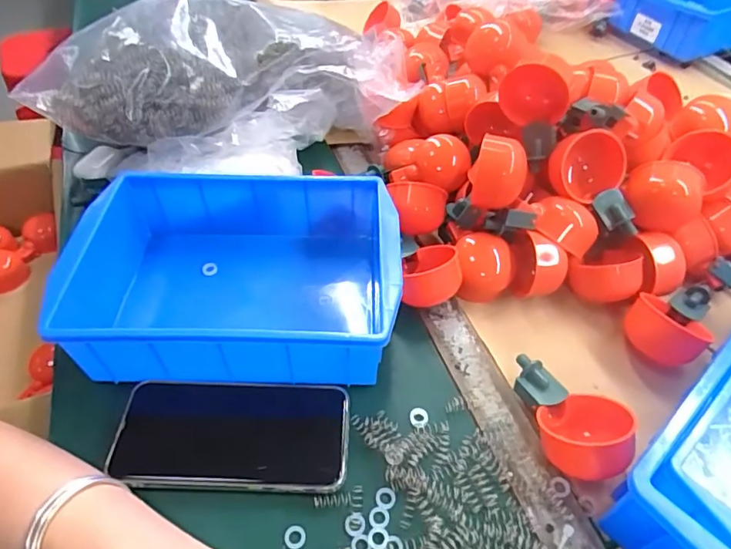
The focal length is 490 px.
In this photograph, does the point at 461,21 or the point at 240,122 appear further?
the point at 461,21

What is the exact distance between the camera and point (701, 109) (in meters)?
0.493

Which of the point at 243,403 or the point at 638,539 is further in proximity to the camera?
the point at 243,403

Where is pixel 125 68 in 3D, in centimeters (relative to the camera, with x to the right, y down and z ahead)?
(-22.9, -19.7, 47.0)

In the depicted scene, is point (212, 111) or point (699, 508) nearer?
point (699, 508)

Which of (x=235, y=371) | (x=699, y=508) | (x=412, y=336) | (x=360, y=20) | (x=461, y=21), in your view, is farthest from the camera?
(x=360, y=20)

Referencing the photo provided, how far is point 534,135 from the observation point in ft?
1.506

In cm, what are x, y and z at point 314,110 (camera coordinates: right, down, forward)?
(-5.1, -16.6, 49.8)

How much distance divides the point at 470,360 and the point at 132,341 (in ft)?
0.851

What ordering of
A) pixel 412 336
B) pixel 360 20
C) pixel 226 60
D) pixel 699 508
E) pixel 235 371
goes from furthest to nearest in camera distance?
pixel 360 20
pixel 226 60
pixel 412 336
pixel 235 371
pixel 699 508

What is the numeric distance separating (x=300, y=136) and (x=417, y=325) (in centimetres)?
24.1

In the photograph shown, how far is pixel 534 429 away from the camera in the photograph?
0.376 metres

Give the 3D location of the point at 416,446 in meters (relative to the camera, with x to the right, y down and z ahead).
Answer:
(0.037, 0.124, 0.355)

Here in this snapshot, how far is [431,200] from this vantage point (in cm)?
46.1

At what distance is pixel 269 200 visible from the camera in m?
0.453

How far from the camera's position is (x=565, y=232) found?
1.459 feet

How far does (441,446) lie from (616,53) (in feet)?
2.572

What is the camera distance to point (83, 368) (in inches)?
14.56

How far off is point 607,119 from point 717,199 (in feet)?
0.414

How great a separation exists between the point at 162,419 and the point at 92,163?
0.978 feet

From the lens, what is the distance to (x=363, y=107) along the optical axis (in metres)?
0.511

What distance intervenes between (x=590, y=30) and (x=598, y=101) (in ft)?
1.608

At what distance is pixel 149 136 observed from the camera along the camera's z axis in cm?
48.6
